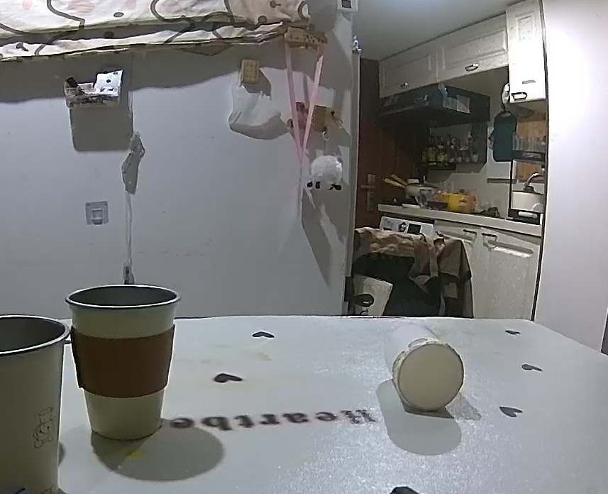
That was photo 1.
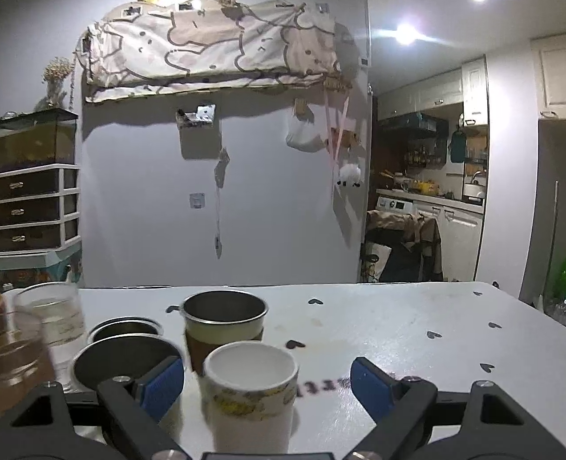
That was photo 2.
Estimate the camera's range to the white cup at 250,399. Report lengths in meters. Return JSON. {"estimate_m": 0.18}
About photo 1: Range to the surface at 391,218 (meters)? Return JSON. {"estimate_m": 3.38}
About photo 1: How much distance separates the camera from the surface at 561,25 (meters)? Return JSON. {"estimate_m": 1.91}
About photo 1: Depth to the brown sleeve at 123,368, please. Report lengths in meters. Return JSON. {"estimate_m": 0.34}
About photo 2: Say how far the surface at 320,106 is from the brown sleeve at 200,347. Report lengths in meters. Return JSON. {"estimate_m": 1.12}
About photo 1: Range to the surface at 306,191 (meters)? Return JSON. {"estimate_m": 1.37}
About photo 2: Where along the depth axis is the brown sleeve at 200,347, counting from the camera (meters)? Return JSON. {"estimate_m": 0.27}
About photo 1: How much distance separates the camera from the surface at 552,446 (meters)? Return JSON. {"estimate_m": 0.39}
